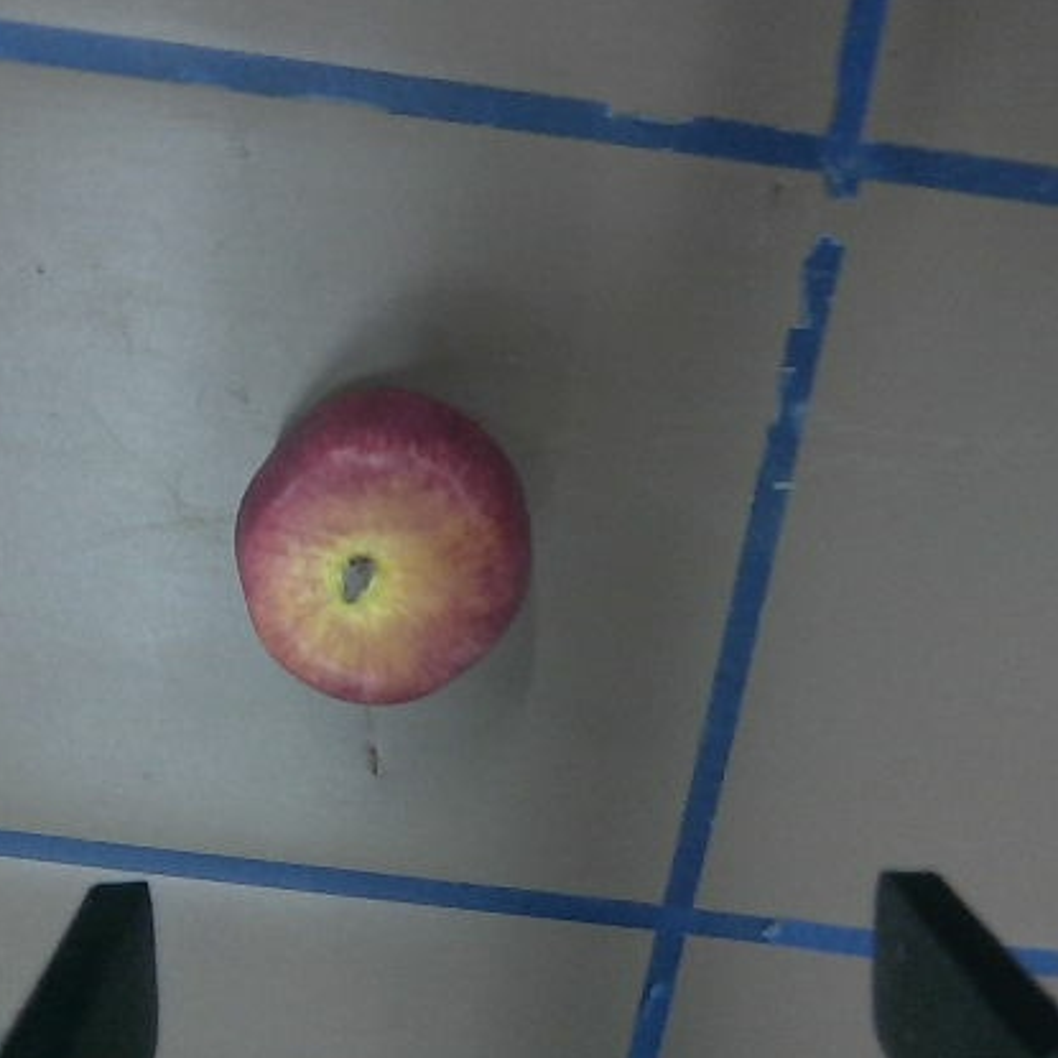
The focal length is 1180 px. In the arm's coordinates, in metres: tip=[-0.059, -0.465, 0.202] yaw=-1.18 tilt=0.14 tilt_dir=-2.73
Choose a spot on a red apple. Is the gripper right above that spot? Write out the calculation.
Red apple: pixel (383, 518)
Going straight down, the gripper lands at: (468, 594)
Gap right in the picture ~ -0.019 m
Gap up in the picture ~ 0.019 m
Picture right, in the arm's axes = (cos(yaw), sin(yaw)) = (cos(-1.18), sin(-1.18)) = (0.381, -0.925)
Picture up, in the arm's axes = (-sin(yaw), cos(yaw)) = (0.925, 0.381)
Move = gap right * picture right + gap up * picture up = -0.019 * (0.381, -0.925) + 0.019 * (0.925, 0.381) = (0.010, 0.025) m
New position = tip + move = (-0.059, -0.465) + (0.010, 0.025) = (-0.049, -0.440) m
Length of the move = sqrt(0.010**2 + 0.025**2) = 0.027 m
Lined up (within 0.02 m)? 0.027 >= 0.02, so no
